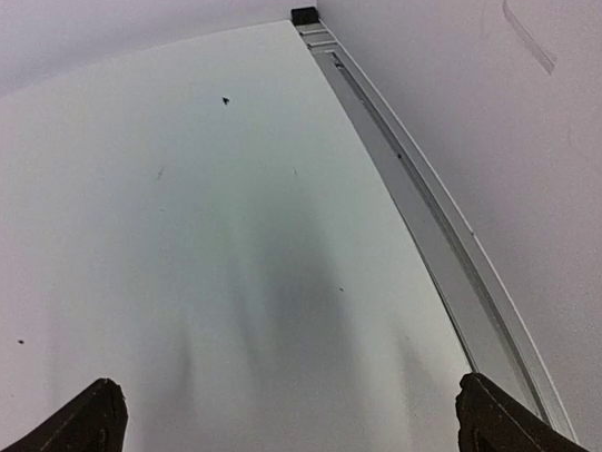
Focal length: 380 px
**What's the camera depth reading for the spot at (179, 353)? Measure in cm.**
approx. 17.5 cm

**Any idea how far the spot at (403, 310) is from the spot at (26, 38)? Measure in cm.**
approx. 45.1 cm

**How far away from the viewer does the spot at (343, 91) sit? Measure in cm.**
approx. 30.1 cm

